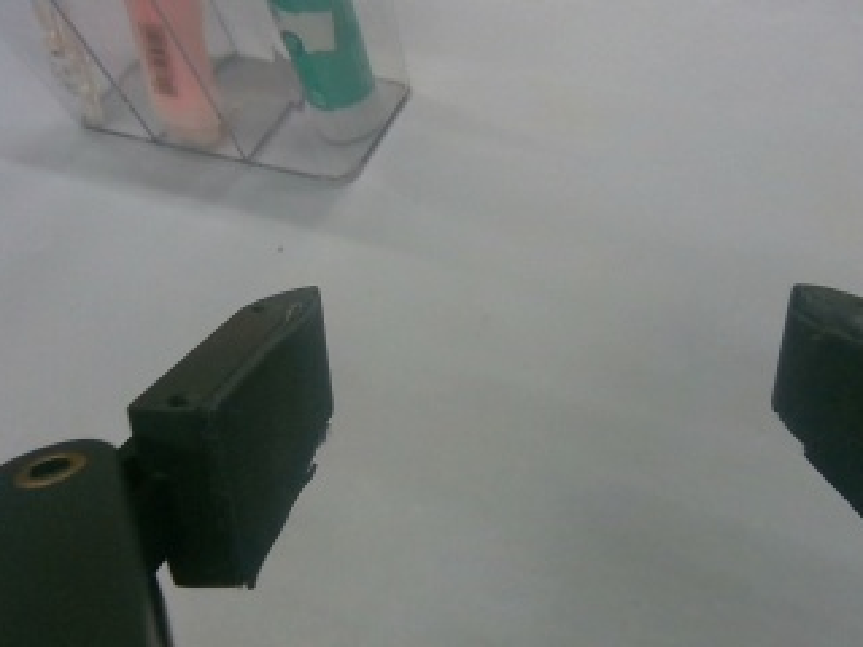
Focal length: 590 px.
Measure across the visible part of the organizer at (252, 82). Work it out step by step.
Real size ≈ 13.4 cm
Edges: (52, 90), (408, 90)
Size in pixels = 408 − 52 = 356 px
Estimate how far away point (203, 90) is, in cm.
19.1
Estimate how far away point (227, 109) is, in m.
0.196
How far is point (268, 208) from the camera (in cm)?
20.6
